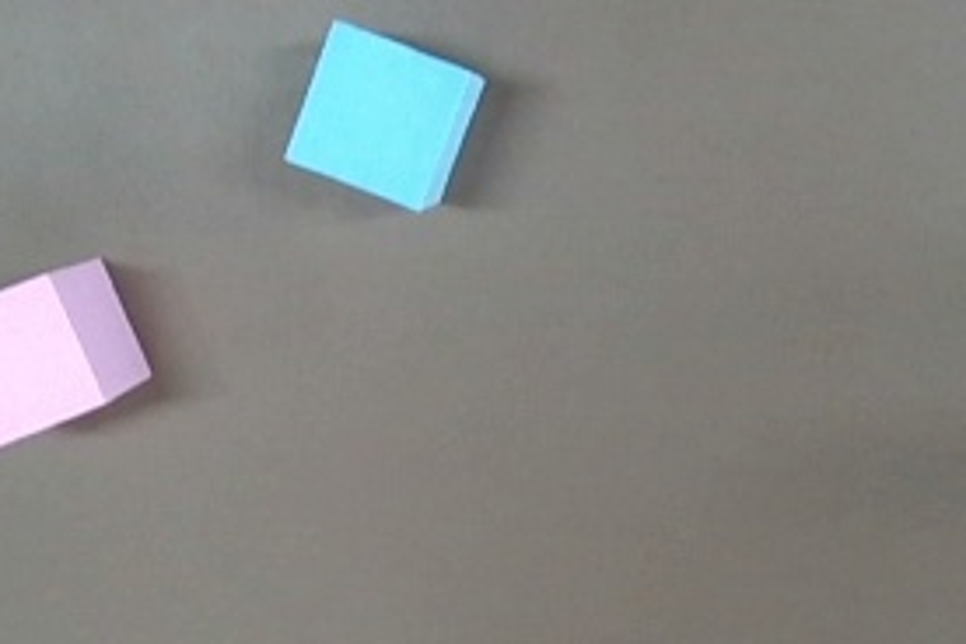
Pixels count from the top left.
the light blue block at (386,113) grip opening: 6.4 centimetres
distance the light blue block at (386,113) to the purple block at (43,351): 17.5 centimetres
